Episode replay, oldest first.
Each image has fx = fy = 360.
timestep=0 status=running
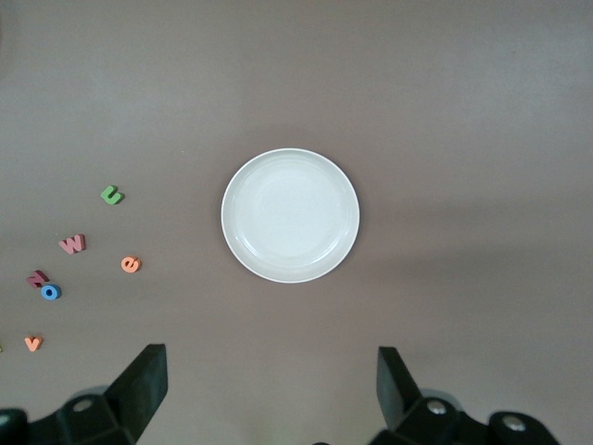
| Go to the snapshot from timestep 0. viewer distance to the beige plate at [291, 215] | 537 mm |
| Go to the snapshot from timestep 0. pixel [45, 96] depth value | 505 mm |
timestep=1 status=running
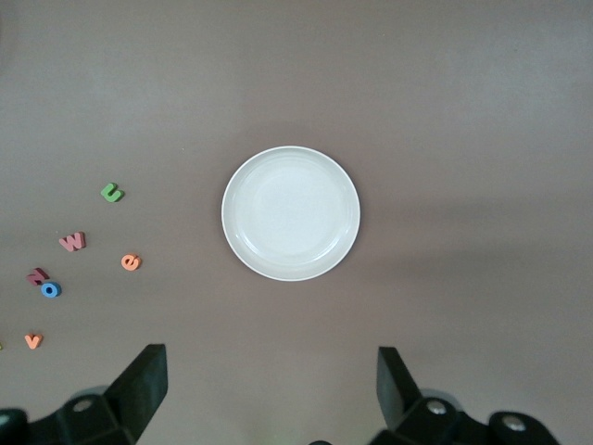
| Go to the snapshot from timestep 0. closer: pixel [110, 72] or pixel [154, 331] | pixel [110, 72] |
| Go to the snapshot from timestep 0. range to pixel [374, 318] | 577 mm |
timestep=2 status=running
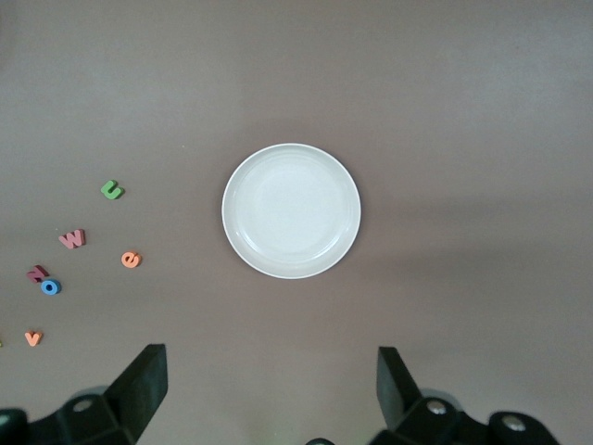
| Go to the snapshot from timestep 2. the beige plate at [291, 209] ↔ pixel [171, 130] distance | 206 mm |
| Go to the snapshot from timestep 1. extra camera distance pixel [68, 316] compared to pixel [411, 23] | 108 mm |
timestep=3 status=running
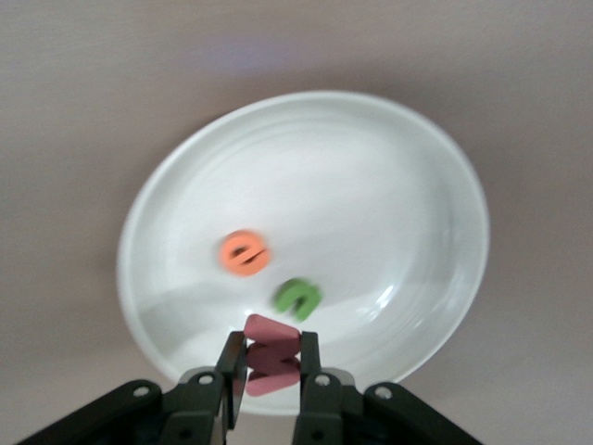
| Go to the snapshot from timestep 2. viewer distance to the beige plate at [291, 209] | 535 mm |
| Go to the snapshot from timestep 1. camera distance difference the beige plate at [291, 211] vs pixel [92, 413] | 432 mm |
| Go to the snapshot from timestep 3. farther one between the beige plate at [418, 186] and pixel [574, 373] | pixel [574, 373] |
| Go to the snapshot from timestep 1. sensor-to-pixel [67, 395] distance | 623 mm |
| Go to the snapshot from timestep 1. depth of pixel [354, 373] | 602 mm |
